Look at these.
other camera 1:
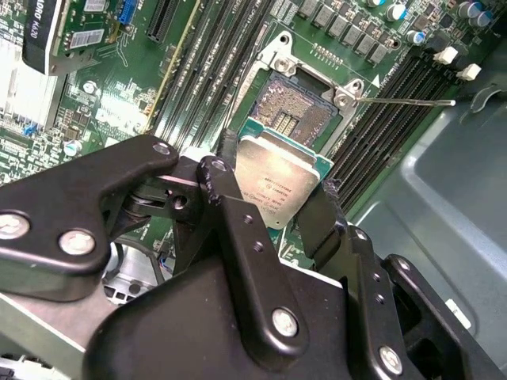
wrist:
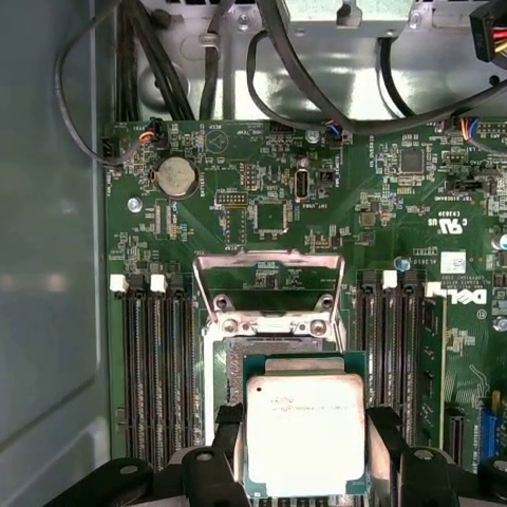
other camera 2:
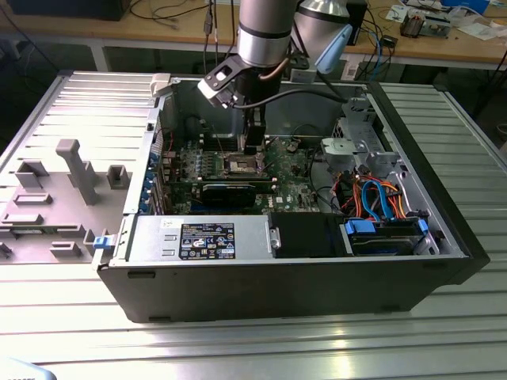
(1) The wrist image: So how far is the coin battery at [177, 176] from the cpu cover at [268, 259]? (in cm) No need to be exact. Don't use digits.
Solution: six centimetres
